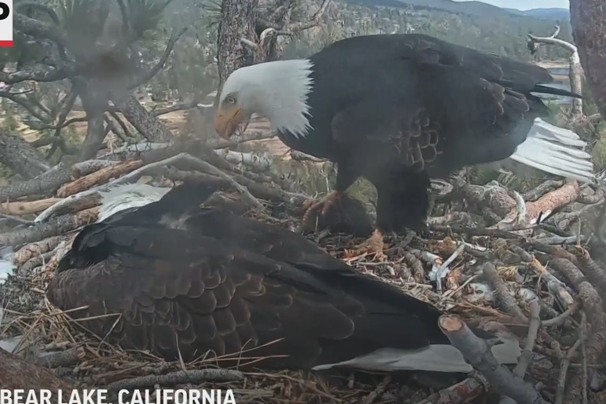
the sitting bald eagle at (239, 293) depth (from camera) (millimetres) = 1189
